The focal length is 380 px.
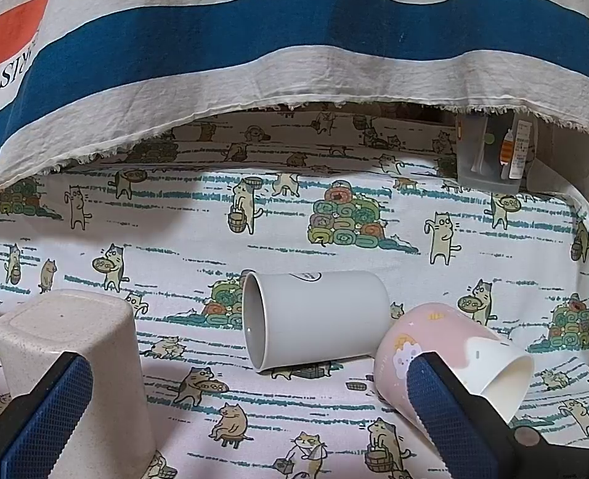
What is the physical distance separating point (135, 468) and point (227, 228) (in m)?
0.246

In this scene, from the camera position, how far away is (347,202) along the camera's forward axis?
0.360 meters

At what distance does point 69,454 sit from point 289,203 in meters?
0.283

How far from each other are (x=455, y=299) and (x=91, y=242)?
15.67 inches

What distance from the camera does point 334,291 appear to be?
0.972ft

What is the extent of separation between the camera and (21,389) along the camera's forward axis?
0.135 m

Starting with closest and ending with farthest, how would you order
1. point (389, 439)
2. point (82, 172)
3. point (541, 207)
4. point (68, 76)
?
point (389, 439) < point (68, 76) < point (541, 207) < point (82, 172)

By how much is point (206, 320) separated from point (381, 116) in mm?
350

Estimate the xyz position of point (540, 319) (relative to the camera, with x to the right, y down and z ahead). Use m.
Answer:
(0.280, 0.087, 0.355)

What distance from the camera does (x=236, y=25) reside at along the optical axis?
29.7cm

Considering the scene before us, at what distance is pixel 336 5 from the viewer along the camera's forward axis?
0.263 meters

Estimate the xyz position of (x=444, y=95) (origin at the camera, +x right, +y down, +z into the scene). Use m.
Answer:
(0.156, -0.145, 0.345)

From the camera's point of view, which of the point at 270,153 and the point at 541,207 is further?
the point at 270,153

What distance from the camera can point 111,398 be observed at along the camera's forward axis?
0.501 ft

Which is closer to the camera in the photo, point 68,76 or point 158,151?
point 68,76

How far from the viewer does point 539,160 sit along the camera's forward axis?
411 mm

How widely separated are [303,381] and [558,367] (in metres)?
0.290

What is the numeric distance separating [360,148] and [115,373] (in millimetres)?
389

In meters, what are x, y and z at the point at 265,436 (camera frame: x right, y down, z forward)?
(-0.017, 0.130, 0.226)

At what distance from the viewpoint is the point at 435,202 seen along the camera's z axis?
353 millimetres

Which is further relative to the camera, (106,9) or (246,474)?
(106,9)

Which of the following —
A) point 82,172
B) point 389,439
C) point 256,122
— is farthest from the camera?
point 256,122

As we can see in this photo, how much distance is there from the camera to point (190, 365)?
0.986 feet
